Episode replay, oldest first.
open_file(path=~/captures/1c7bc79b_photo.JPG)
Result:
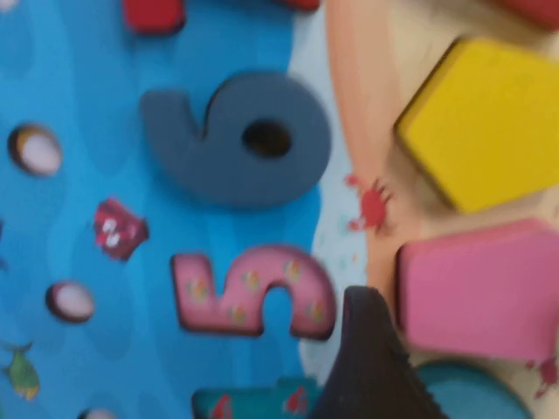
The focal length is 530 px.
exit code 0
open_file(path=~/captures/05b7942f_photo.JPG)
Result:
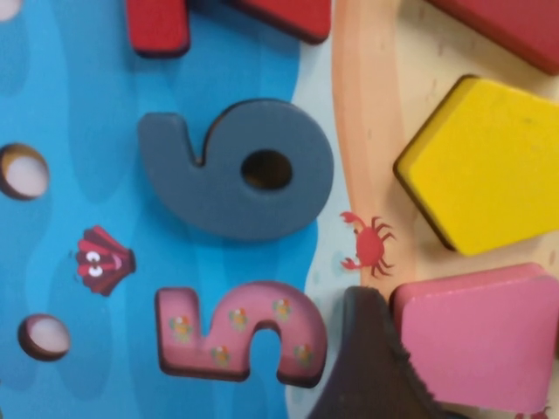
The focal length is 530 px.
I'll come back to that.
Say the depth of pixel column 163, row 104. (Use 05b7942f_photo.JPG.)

It's 0.111 m away.

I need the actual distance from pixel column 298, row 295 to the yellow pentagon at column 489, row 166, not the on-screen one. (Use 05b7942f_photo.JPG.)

About 0.051 m.

